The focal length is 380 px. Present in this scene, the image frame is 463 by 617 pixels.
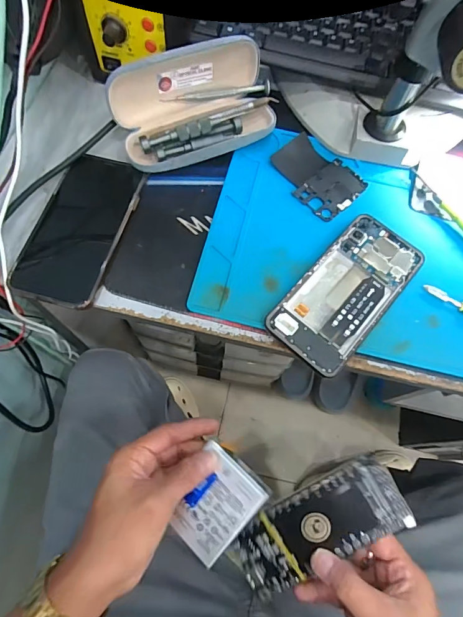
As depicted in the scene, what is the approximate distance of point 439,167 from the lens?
1.305 feet

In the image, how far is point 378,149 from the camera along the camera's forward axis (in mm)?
393

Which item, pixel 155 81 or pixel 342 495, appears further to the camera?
pixel 155 81

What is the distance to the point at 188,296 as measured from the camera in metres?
0.339

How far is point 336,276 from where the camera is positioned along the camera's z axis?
0.351 meters

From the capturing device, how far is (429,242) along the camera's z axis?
1.197 feet

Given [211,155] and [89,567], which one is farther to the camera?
[211,155]

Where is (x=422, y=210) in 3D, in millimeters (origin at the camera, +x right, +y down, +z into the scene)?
(193, -99, 382)

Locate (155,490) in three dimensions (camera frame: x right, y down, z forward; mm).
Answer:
(-57, 136, 282)

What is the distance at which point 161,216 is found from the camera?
370 millimetres

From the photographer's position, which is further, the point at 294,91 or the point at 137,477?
the point at 294,91

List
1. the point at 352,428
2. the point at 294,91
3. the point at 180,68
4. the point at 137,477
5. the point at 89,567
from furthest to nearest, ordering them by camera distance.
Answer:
the point at 352,428 > the point at 294,91 > the point at 180,68 > the point at 137,477 > the point at 89,567

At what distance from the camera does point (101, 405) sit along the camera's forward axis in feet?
1.601

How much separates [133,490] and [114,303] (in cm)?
15.4

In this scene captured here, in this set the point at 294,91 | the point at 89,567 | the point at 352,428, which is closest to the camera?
the point at 89,567

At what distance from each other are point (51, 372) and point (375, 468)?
51.0 cm

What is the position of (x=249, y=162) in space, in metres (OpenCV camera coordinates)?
(0.019, -0.154, 0.396)

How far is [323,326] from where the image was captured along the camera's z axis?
32.8 centimetres

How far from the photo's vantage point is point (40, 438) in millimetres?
576

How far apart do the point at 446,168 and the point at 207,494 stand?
39.8cm

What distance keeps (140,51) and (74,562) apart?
1.497ft

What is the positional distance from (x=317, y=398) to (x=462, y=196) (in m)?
0.707

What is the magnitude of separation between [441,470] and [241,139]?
547 millimetres
